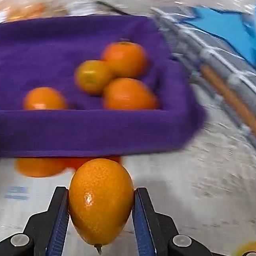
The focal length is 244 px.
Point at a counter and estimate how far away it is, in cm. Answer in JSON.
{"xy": [176, 200], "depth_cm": 15.4}
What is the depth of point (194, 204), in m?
0.15
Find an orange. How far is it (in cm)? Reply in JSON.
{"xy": [101, 204], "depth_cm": 10.3}
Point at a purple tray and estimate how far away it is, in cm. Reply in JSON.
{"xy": [25, 136], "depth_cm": 17.1}
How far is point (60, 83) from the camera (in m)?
0.24
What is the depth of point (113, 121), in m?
0.16
